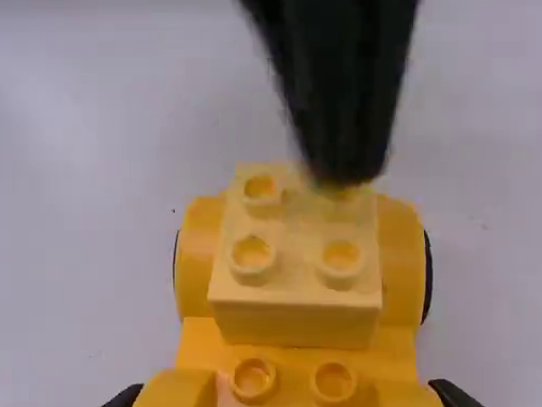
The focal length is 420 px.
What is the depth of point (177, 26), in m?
0.221
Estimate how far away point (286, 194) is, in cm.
8.9
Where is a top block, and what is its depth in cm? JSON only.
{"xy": [296, 285], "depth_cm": 7.9}
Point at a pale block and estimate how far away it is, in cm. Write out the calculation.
Location: (296, 307)
Endpoints: (218, 247), (380, 263)
Size in pixels = √((380 - 218)² + (263 - 247)²) = 163 px
Real size ≈ 3.2 cm
Distance from the camera = focal length × real size / size in pixels = 420 × 3.2 / 163 = 8.2 cm
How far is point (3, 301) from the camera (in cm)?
12.3
